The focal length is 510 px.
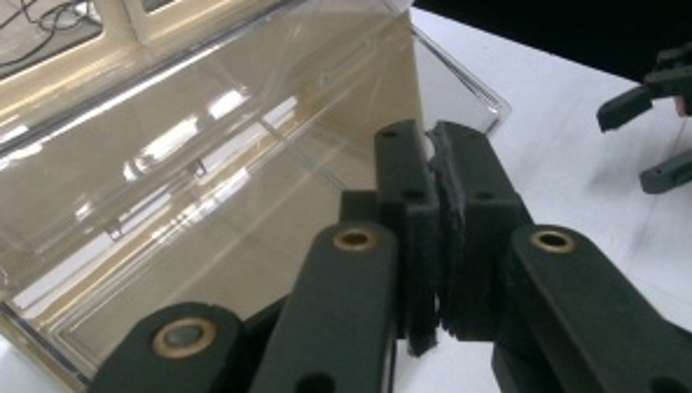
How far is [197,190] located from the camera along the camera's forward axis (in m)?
0.376

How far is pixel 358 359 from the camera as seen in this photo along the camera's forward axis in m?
0.057

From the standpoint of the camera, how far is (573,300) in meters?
0.064

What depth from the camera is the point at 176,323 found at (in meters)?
0.067

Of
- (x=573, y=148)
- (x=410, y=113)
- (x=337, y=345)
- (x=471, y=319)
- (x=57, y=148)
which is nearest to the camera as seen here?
(x=337, y=345)

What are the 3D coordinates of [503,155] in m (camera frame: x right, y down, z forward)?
(0.132, -0.034, 0.415)

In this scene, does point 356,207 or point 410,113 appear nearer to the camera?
point 356,207

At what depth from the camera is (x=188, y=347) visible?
63 millimetres

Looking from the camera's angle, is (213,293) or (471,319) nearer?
(471,319)

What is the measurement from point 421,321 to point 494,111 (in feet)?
0.820

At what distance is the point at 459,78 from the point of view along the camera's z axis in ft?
1.066

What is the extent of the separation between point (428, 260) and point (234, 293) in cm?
25.1

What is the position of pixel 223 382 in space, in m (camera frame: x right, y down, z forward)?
(-0.014, 0.021, 0.058)

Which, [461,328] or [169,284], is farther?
[169,284]

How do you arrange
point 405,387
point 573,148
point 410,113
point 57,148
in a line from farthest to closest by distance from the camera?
point 573,148 → point 410,113 → point 405,387 → point 57,148

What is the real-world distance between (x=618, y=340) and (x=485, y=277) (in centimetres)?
3.4

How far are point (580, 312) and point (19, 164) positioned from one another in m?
0.121

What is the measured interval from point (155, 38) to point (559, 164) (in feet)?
1.018

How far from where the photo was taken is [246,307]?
315 mm

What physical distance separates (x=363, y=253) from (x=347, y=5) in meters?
0.166

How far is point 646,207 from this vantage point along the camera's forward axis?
14.65 inches

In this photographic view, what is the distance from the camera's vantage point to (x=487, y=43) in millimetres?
550

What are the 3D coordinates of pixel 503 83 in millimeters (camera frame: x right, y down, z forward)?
(157, -112, 494)
